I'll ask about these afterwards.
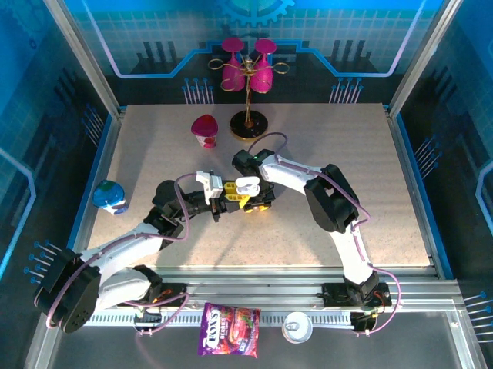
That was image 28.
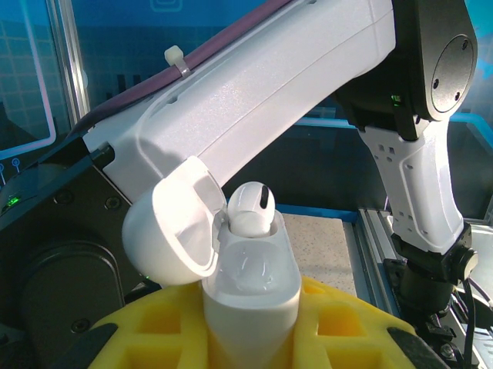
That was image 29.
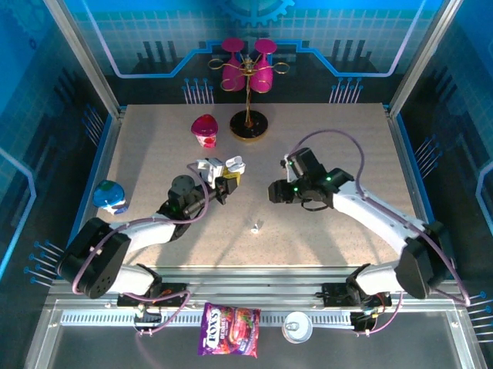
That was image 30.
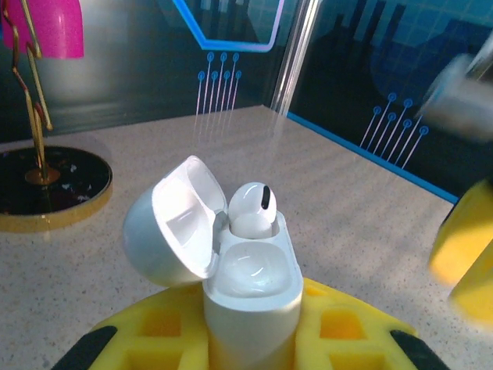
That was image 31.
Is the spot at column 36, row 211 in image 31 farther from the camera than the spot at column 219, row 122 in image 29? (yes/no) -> yes
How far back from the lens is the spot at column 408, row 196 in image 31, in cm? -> around 56.4cm
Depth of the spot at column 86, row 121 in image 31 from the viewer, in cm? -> around 51.2cm
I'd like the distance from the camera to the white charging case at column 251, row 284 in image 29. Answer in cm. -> around 6.2cm
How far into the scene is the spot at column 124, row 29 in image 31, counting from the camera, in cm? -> around 48.3cm
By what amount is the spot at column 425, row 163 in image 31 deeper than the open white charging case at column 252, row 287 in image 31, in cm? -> around 59.2cm
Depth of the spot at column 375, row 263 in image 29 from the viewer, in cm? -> around 53.7cm
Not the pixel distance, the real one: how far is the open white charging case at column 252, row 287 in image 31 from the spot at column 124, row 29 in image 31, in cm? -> around 53.7cm
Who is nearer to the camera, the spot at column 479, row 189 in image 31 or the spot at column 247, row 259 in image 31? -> the spot at column 247, row 259 in image 31
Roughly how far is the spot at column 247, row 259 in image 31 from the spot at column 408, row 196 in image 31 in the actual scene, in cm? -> around 57.9cm
